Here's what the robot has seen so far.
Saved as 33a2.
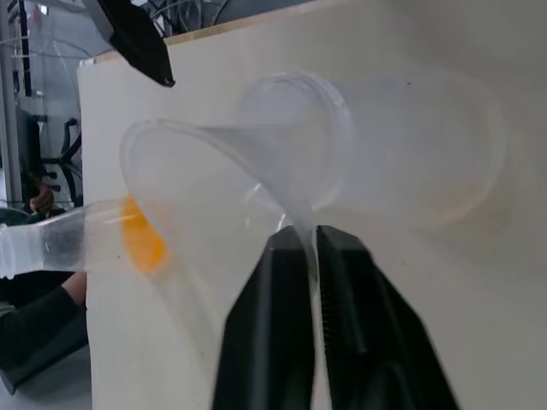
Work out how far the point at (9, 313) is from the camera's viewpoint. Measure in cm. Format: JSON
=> {"answer_cm": 84.3}
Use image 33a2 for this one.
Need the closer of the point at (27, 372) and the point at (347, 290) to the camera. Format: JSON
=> {"answer": "point at (347, 290)"}
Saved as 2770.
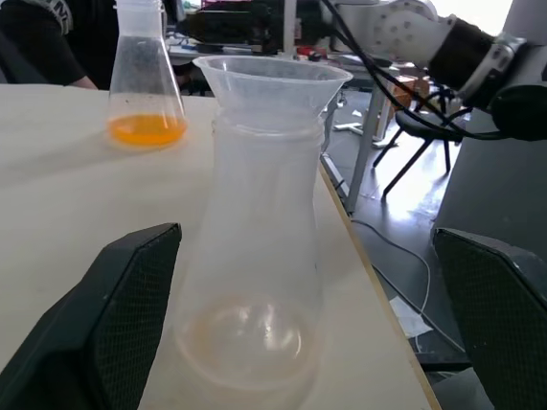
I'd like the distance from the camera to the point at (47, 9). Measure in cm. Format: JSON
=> {"answer_cm": 88.1}
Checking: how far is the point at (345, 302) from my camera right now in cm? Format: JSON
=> {"answer_cm": 23.6}
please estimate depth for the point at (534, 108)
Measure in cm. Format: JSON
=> {"answer_cm": 30.6}
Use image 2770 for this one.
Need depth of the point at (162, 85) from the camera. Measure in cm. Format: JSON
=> {"answer_cm": 39.9}
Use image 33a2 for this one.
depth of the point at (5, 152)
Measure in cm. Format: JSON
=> {"answer_cm": 109.0}
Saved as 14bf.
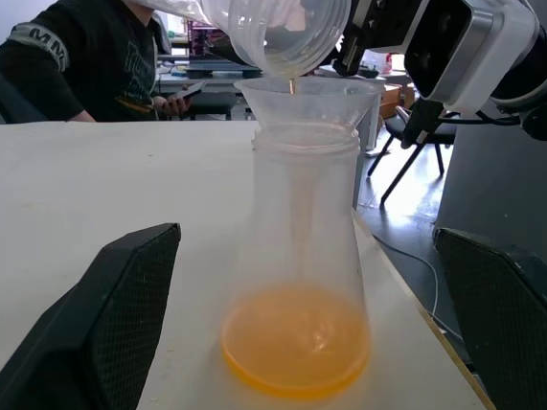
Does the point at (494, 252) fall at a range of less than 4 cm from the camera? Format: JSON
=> {"answer": false}
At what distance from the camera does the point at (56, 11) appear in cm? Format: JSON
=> {"answer_cm": 90.9}
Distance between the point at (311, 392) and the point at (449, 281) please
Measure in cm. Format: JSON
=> {"answer_cm": 11.4}
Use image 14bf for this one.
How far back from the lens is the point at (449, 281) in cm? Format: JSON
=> {"answer_cm": 9.4}
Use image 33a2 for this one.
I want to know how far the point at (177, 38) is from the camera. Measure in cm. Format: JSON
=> {"answer_cm": 39.4}
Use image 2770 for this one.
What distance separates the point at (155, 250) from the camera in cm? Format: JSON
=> {"answer_cm": 8.2}
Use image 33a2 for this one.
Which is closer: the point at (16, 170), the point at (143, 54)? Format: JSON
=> {"answer": "point at (143, 54)"}
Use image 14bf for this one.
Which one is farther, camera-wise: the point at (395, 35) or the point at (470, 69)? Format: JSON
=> {"answer": "point at (395, 35)"}
